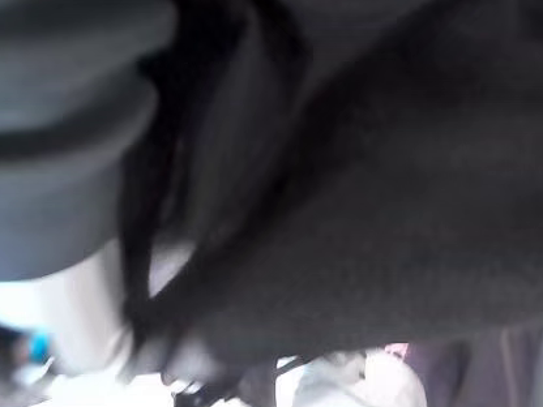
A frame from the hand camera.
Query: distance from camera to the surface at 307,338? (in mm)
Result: ~85 mm
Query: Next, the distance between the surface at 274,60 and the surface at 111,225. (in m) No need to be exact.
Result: ~0.05 m
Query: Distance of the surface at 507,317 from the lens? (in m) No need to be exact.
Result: ~0.09 m
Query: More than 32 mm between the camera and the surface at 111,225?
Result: yes
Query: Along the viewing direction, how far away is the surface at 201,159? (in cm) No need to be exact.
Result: ~9 cm
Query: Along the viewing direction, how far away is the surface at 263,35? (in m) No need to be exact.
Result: ~0.08 m
